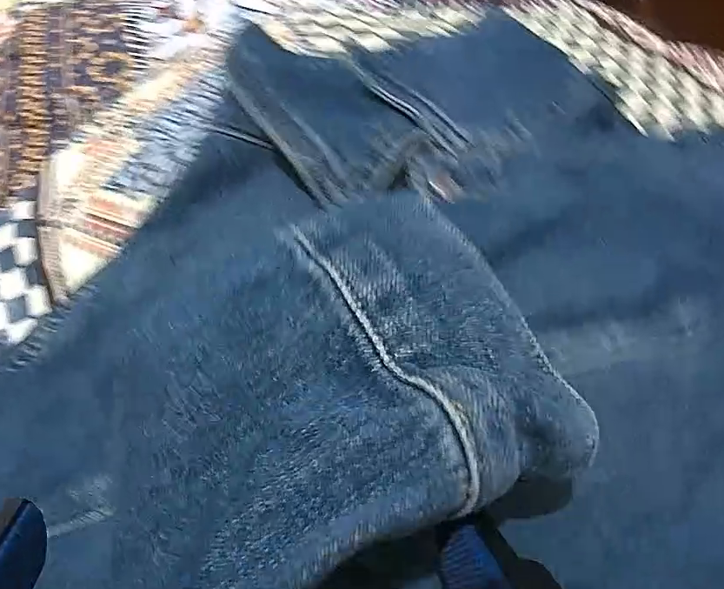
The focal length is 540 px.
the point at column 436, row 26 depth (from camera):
358 mm
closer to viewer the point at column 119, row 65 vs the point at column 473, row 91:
the point at column 473, row 91
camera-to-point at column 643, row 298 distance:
189 mm
